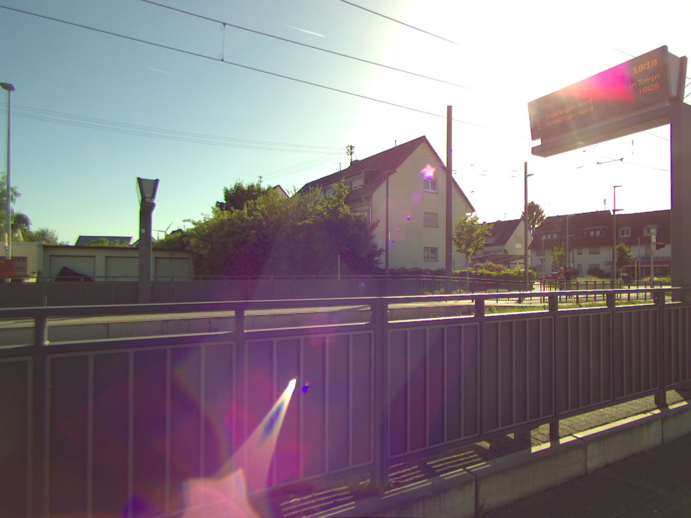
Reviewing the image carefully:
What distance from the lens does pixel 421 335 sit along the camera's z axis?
8330 millimetres

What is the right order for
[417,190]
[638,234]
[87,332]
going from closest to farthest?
1. [87,332]
2. [417,190]
3. [638,234]

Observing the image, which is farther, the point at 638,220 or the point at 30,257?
the point at 638,220

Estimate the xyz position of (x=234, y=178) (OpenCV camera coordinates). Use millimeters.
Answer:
(-10967, -7732, 43268)

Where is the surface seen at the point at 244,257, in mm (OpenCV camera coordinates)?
(-5254, -58, 22707)

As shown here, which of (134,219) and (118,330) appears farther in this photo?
(134,219)

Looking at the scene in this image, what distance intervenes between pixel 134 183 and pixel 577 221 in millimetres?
79047

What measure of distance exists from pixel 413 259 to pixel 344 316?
1714 cm

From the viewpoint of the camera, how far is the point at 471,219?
24.9 meters

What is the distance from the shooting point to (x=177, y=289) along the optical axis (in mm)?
12458

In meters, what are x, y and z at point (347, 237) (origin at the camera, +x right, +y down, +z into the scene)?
(0.12, -1.23, 25.10)

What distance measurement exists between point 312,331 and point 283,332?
65 cm

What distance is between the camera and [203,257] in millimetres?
25823

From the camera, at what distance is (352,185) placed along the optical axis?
35.8m

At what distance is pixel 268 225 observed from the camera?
2337 centimetres

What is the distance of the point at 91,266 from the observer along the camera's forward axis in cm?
2759

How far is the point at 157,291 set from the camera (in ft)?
40.1

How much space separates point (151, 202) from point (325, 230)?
1166cm

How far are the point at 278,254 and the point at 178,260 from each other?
33.1 ft

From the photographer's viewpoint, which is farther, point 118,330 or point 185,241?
point 185,241

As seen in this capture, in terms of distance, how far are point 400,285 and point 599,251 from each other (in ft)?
213

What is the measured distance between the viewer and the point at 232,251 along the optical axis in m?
22.9

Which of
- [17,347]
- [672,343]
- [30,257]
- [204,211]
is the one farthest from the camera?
[30,257]
